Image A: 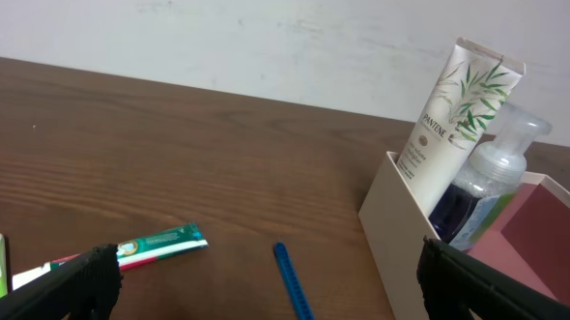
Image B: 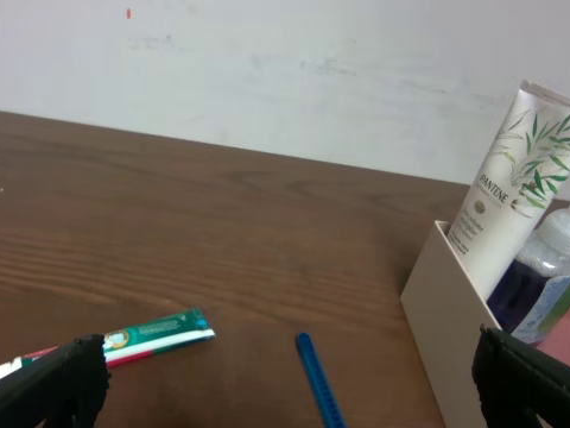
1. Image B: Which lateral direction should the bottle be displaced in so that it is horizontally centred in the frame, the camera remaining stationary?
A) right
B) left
B)
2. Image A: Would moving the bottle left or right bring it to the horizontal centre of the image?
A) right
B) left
B)
